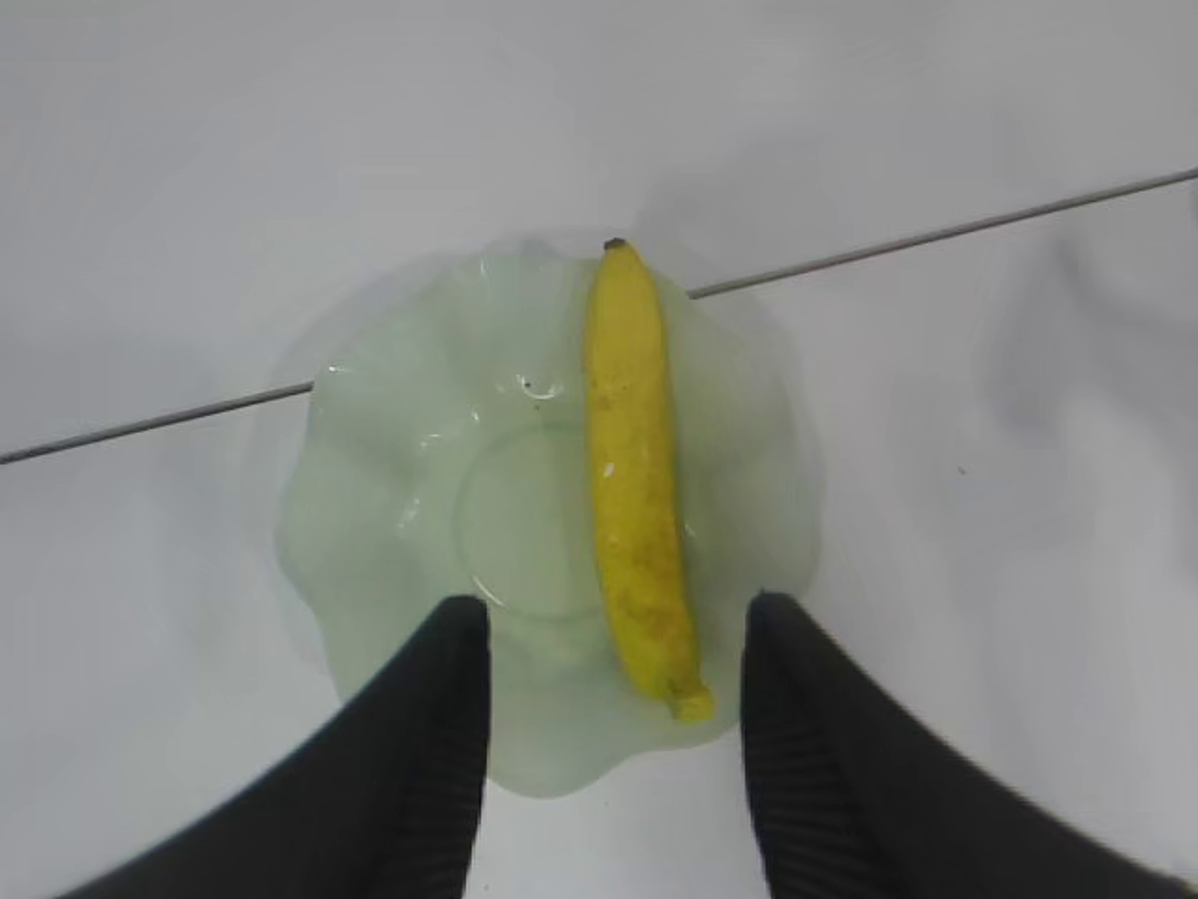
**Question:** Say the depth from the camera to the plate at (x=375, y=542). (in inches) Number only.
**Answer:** 15.5

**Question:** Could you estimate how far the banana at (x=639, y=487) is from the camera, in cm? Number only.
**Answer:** 38.8

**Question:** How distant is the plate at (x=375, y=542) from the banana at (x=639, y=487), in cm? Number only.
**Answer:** 11.5

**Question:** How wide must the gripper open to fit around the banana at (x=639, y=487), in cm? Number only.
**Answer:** 3.8

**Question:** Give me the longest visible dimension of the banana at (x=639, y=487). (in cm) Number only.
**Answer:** 19.1

